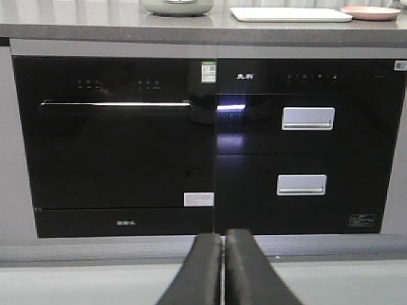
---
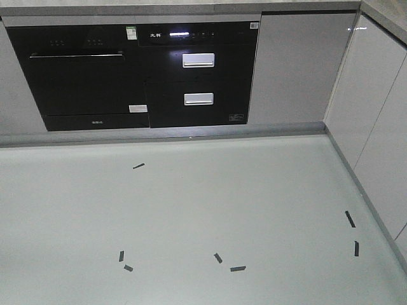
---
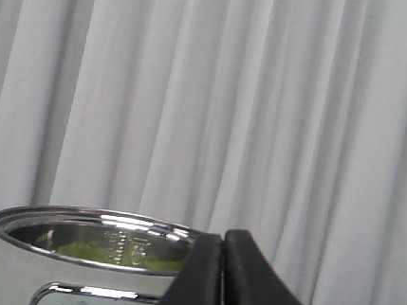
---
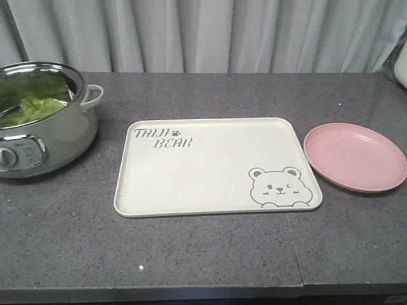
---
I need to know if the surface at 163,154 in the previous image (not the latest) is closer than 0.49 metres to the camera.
no

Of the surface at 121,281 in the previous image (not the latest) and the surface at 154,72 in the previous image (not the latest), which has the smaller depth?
surface at 121,281 in the previous image (not the latest)

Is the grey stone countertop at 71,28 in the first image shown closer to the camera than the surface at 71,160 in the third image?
no

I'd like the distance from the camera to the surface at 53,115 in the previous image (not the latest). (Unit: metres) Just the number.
0.80

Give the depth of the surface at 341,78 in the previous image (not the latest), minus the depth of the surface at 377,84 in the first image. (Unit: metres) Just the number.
-0.60

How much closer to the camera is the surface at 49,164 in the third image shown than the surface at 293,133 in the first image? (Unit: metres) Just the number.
0.68

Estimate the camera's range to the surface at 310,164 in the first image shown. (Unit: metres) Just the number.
1.54

